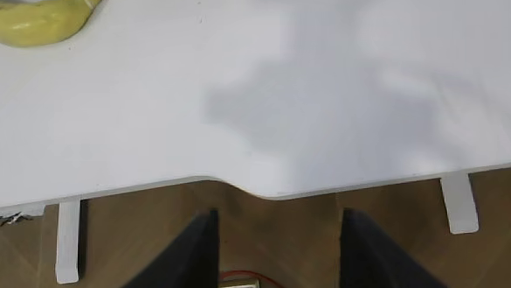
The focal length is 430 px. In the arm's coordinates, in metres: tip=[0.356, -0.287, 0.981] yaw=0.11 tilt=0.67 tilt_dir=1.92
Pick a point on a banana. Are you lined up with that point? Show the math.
Banana: pixel (47, 21)
Going straight down, the gripper lands at: (321, 243)
Gap right in the image ≈ -0.218 m
Gap up in the image ≈ 0.181 m
Image right, in the arm's axes = (cos(yaw), sin(yaw)) = (cos(0.11), sin(0.11)) = (0.994, 0.110)
Image up, in the arm's axes = (-sin(yaw), cos(yaw)) = (-0.110, 0.994)
Move = gap right × image right + gap up × image up = -0.218 × (0.994, 0.110) + 0.181 × (-0.110, 0.994) = (-0.237, 0.156) m
New position = tip + move = (0.356, -0.287) + (-0.237, 0.156) = (0.119, -0.131) m
Length of the move = √((-0.237)² + 0.156²) = 0.284 m
Lined up (within 0.02 m)? 0.284 ≥ 0.02, so no
